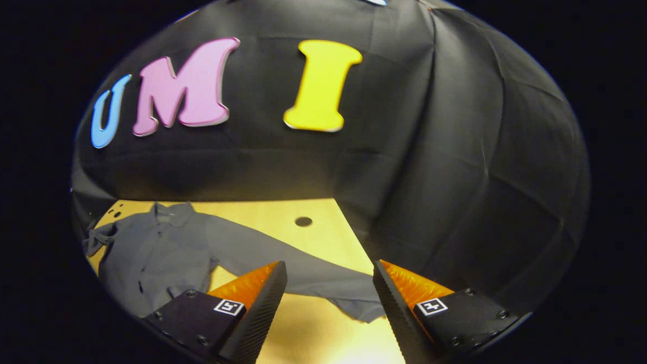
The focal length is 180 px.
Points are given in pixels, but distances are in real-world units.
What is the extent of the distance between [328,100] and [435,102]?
0.336 metres

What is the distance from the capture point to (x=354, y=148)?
0.528 meters

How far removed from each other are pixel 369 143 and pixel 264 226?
436 mm

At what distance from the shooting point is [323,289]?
0.291 meters

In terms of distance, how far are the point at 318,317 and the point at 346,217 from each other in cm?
46.6

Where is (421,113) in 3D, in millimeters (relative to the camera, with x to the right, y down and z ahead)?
(311, -254, 458)

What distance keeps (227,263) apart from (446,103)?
2.540ft

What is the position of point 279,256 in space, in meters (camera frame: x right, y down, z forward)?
(-0.101, 0.190, 0.356)

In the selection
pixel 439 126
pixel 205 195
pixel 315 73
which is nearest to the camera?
pixel 315 73

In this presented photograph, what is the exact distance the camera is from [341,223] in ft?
1.756

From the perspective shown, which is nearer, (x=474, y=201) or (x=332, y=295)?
(x=332, y=295)

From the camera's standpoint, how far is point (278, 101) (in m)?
0.394

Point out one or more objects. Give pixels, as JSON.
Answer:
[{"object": "table", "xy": [305, 337]}, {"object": "shirt", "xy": [156, 256]}]

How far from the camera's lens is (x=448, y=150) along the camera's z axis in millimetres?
426

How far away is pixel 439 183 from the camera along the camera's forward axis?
1.508ft

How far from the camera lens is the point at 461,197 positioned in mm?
421

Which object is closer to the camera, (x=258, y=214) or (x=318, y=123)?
(x=318, y=123)

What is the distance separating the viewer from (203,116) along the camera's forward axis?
0.358 metres
